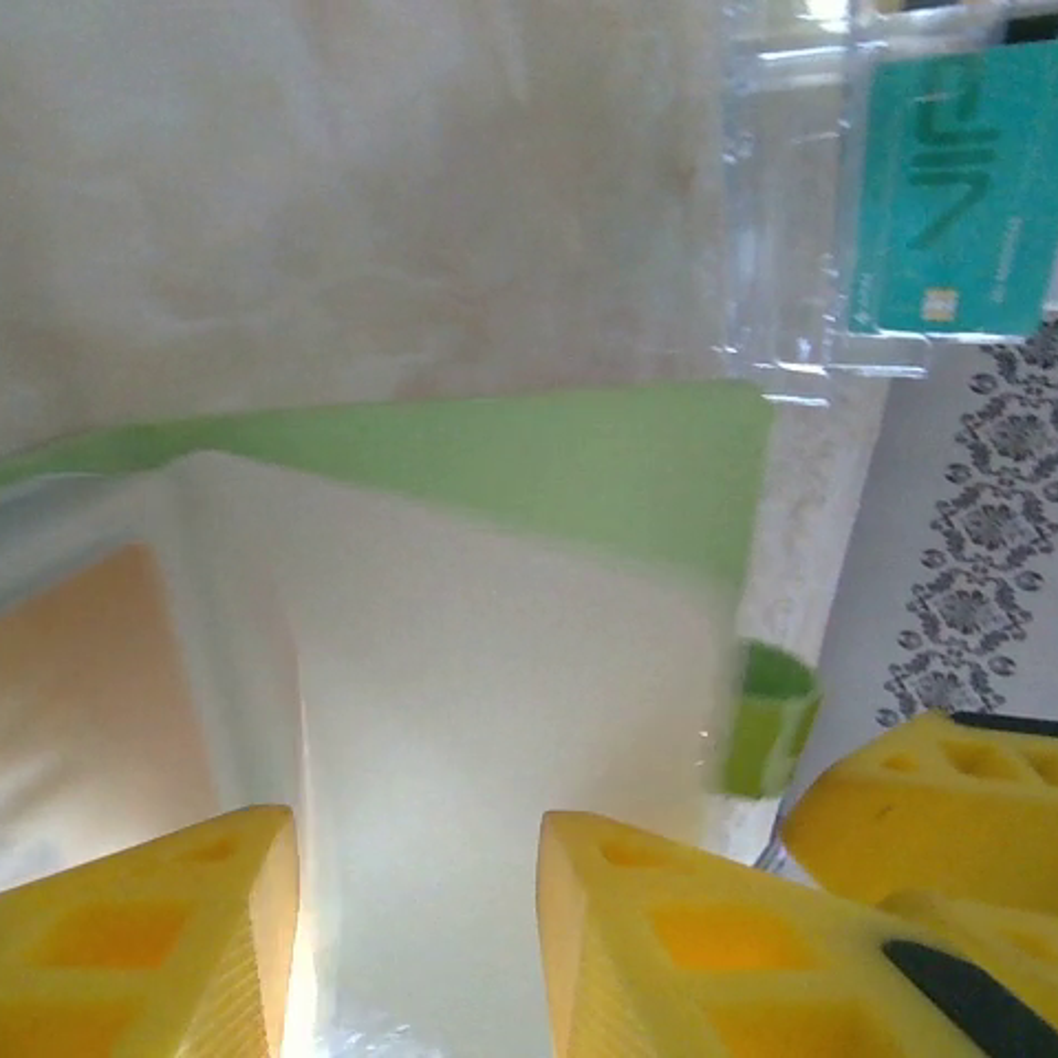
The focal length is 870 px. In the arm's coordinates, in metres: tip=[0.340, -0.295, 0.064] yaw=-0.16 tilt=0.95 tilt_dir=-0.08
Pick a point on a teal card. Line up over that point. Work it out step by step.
Teal card: pixel (977, 137)
Spot straight below the gripper: (141, 710)
Offset right in the picture ≈ 0.244 m
Offset up in the picture ≈ 0.079 m
Picture right, in the arm's axes = (cos(yaw), sin(yaw)) = (cos(-0.16), sin(-0.16)) = (0.987, -0.159)
Picture up, in the arm's axes = (-sin(yaw), cos(yaw)) = (0.159, 0.987)
Move = offset right · picture right + offset up · picture up = 0.244 · (0.987, -0.159) + 0.079 · (0.159, 0.987) = (0.253, 0.039) m
New position = tip + move = (0.340, -0.295) + (0.253, 0.039) = (0.593, -0.256) m
Length of the move = √(0.253² + 0.039²) = 0.256 m
Already lined up (within 0.02 m)? 0.256 ≥ 0.02, so no
